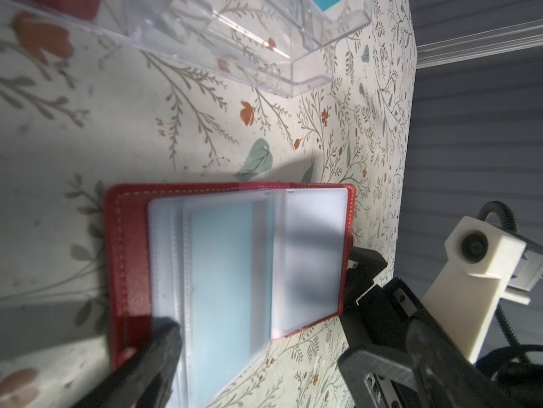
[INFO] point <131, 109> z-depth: 86 mm.
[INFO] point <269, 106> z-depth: 142 mm.
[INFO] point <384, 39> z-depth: 316 mm.
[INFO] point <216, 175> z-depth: 118 mm.
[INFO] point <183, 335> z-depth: 102 mm.
